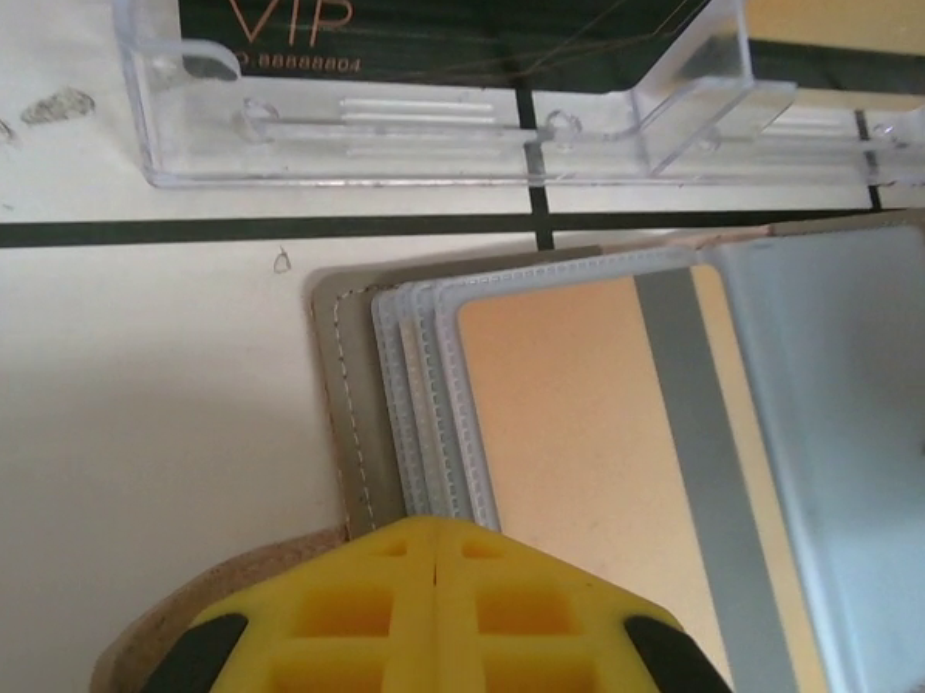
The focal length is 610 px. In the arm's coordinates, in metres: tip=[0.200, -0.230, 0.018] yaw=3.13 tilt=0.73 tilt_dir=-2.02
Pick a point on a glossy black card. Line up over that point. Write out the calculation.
Glossy black card: at (399, 11)
Going straight down, the gripper lands at: (413, 538)
Gap right in the picture ≈ -0.010 m
Gap up in the picture ≈ 0.084 m
Picture right, in the arm's axes = (cos(yaw), sin(yaw)) = (cos(3.13), sin(3.13)) = (-1.000, 0.012)
Picture up, in the arm's axes = (-sin(yaw), cos(yaw)) = (-0.012, -1.000)
Move = gap right × picture right + gap up × picture up = -0.010 × (-1.000, 0.012) + 0.084 × (-0.012, -1.000) = (0.009, -0.084) m
Target = tip + move = (0.200, -0.230) + (0.009, -0.084) = (0.209, -0.314) m
Distance to move = √(0.009² + (-0.084)²) = 0.084 m
Already lined up (within 0.02 m)? 0.084 ≥ 0.02, so no
